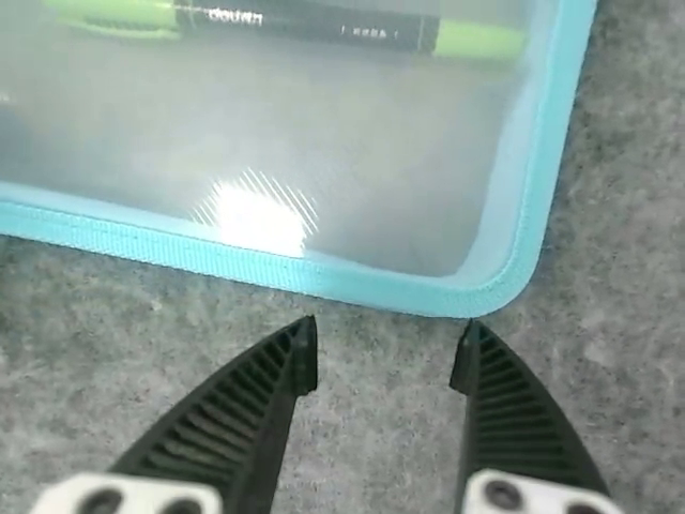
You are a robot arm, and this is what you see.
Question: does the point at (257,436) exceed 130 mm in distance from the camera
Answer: No

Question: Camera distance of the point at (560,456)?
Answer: 8.5 cm

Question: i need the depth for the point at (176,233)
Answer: 14.9 cm

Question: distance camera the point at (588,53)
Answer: 15.6 cm

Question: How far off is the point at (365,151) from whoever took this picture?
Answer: 15.6 cm

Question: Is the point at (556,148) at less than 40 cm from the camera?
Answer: Yes

